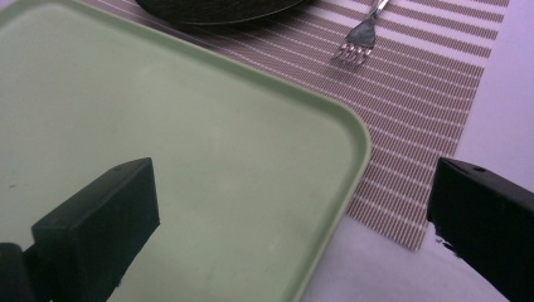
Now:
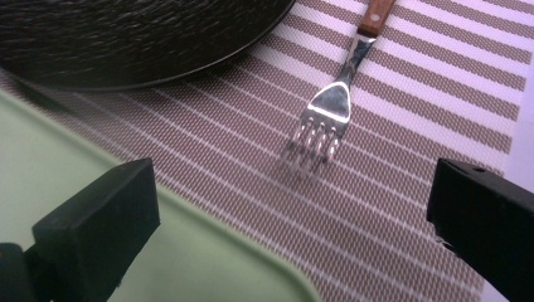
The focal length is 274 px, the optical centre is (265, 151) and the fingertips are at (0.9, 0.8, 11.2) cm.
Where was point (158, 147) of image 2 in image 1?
[252, 63]
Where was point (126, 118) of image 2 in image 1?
[227, 48]
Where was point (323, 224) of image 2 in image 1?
[359, 98]
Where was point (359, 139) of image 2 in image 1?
[381, 54]
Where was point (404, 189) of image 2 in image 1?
[414, 79]
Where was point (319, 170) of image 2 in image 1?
[355, 71]
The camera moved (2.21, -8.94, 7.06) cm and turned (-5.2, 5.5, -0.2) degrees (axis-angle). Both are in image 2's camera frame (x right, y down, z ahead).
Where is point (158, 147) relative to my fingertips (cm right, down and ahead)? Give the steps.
In image 1: (252, 63)
Lens distortion: small
With the camera's turn undone = (252, 63) rotated by (5.2, -5.5, 0.2) degrees = (225, 34)
Disparity in y = 34 - 147 = -113 px
Pixels from centre = 34 - 151 = -117 px
Depth = (focal length * move down - pixels from centre * move ahead) / disparity = (274 * (-8.94) - (-117) * 7.06) / (-113) = (-2449.56 - (-826.02)) / (-113) = -1623.54 / (-113) = 14.4 cm
Right of the camera = (x - centre x) * depth / focal length = (158 - 265) * 14.4 / 274 = -5.6 cm
Down from the camera = (y - centre y) * depth / focal length = (147 - 151) * 14.4 / 274 = -0.2 cm
Offset = (right, down, depth) - fingertips = (-5.6, -0.2, 14.4) - (0.9, 0.8, 11.2) = (-6.5, -1.0, 3.2) cm
Between the fingers? no
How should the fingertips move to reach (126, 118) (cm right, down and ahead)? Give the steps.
In image 1: (227, 48)
Lens distortion: small
With the camera's turn undone = (227, 48) rotated by (5.2, -5.5, 0.2) degrees = (198, 16)
Disparity in y = 16 - 118 = -102 px
Pixels from centre = 16 - 151 = -135 px
Depth = (focal length * move down - pixels from centre * move ahead) / disparity = (274 * (-8.94) - (-135) * 7.06) / (-102) = (-2449.56 - (-953.1)) / (-102) = -1496.46 / (-102) = 14.7 cm
Right of the camera = (x - centre x) * depth / focal length = (126 - 265) * 14.7 / 274 = -7.5 cm
Down from the camera = (y - centre y) * depth / focal length = (118 - 151) * 14.7 / 274 = -1.8 cm
Offset = (right, down, depth) - fingertips = (-7.5, -1.8, 14.7) - (0.9, 0.8, 11.2) = (-8.4, -2.6, 3.5) cm
Between the fingers? no
